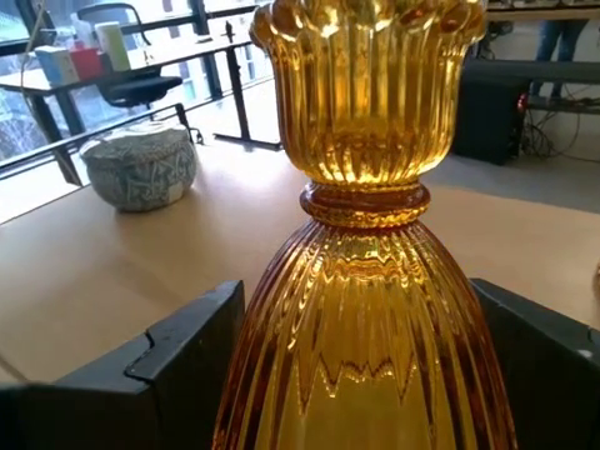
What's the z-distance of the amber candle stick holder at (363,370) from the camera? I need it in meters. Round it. That's 0.07 meters.
